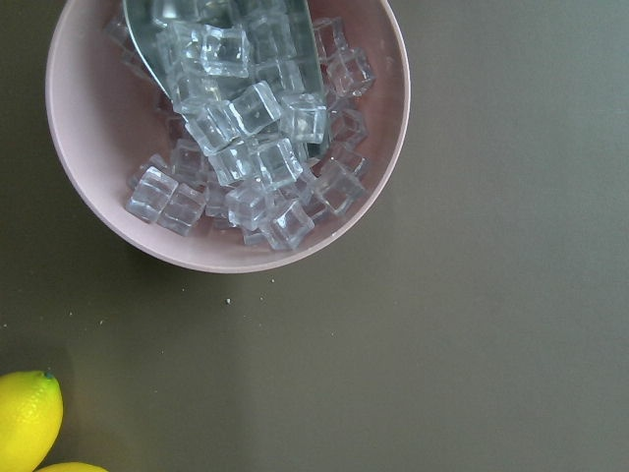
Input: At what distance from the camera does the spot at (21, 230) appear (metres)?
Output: It's 0.341 m away.
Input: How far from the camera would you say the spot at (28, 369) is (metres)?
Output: Depth: 0.345 m.
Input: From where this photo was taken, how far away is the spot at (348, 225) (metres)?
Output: Estimated at 0.252 m.
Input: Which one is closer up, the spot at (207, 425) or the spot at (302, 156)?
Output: The spot at (302, 156), it seems.
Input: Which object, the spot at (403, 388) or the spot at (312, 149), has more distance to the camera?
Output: The spot at (403, 388) sits farther back.
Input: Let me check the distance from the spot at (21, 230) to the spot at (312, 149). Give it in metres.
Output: Around 0.238 m.
